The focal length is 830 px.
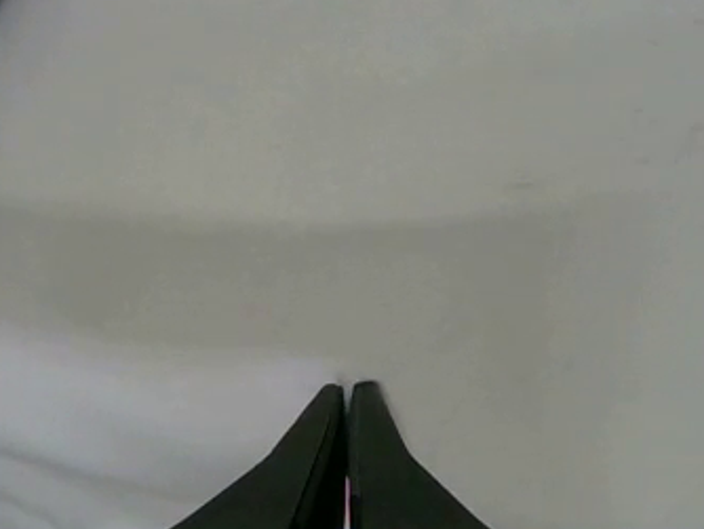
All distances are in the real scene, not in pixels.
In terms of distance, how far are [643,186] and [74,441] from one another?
0.237 meters

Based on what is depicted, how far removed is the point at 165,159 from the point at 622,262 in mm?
295

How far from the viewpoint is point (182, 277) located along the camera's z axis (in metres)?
0.480

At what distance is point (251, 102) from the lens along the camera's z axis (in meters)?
0.482

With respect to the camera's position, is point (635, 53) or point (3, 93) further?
point (3, 93)

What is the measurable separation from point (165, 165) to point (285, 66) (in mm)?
100

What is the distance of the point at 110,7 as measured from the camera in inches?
23.17

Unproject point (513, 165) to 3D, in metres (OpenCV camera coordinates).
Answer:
(0.073, -0.045, 0.375)

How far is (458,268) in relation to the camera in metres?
0.377

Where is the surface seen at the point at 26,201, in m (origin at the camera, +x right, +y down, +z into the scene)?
(-0.229, -0.044, 0.590)

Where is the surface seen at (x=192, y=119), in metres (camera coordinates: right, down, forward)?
(-0.096, -0.088, 0.509)

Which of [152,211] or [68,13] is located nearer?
[152,211]

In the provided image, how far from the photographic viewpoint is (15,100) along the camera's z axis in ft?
2.071

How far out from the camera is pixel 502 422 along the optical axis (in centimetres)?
34.7

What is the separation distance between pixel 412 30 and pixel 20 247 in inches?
12.68

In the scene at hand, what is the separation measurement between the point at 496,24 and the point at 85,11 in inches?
13.32

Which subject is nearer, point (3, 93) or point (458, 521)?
point (458, 521)

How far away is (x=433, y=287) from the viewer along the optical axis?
1.256ft

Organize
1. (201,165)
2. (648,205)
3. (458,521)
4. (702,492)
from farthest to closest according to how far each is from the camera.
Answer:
(201,165)
(648,205)
(702,492)
(458,521)

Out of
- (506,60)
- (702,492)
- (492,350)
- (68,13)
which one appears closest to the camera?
(702,492)

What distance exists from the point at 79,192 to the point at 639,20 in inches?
14.53

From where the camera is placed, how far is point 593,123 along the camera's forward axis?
1.172 ft

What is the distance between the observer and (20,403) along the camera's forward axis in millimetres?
250
